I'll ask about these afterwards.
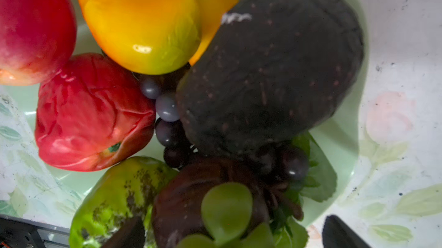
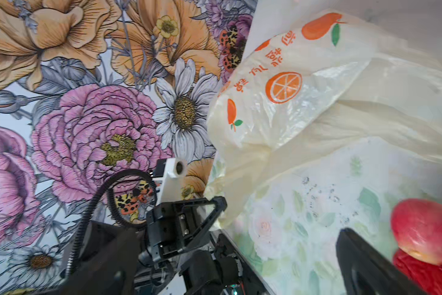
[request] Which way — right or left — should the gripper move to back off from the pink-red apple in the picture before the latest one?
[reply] Right.
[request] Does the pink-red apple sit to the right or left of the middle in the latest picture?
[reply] Right.
